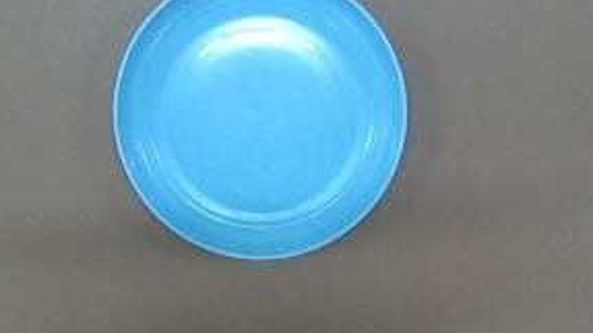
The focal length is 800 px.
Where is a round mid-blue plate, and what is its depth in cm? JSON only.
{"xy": [259, 96], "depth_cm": 55.3}
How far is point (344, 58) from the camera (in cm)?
54.8
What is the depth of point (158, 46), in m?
0.534
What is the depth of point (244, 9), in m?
0.538
